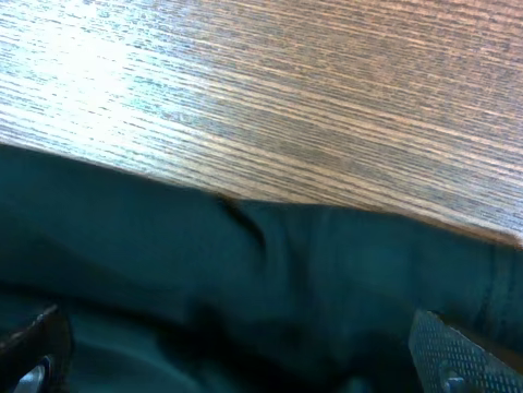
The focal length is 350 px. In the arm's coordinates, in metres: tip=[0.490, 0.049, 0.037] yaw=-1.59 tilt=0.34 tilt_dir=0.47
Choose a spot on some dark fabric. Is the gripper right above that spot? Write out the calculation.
Dark fabric: at (227, 295)
Spot straight below the gripper: (268, 271)
Offset right in the image ≈ -0.017 m
Offset up in the image ≈ -0.011 m
Image right, in the arm's axes = (cos(yaw), sin(yaw)) = (cos(-1.59), sin(-1.59)) = (-0.019, -1.000)
Image up, in the arm's axes = (-sin(yaw), cos(yaw)) = (1.000, -0.019)
Move = offset right * image right + offset up * image up = -0.017 * (-0.019, -1.000) + (-0.011) * (1.000, -0.019) = (-0.011, 0.017) m
New position = tip + move = (0.490, 0.049) + (-0.011, 0.017) = (0.479, 0.066) m
Length of the move = sqrt((-0.011)^2 + 0.017^2) = 0.02025 m
Lined up (within 0.02 m)? 0.02025 >= 0.02, so no
